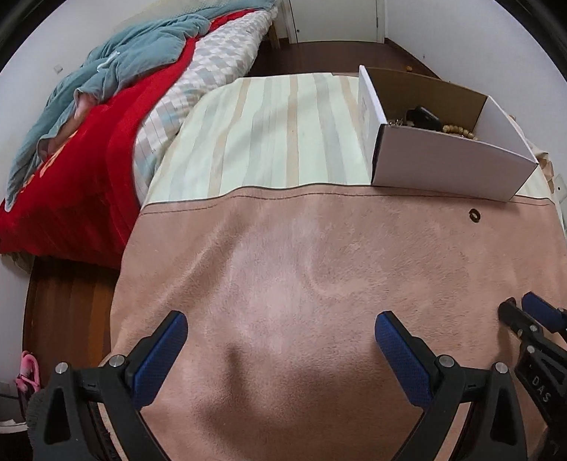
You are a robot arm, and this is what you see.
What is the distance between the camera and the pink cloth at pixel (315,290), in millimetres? 158
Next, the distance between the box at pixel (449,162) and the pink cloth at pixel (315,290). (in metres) 0.152
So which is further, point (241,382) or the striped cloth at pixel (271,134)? striped cloth at pixel (271,134)
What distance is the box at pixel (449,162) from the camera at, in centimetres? 14.5
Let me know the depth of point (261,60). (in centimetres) 144.9
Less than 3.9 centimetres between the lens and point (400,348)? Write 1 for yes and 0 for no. 0
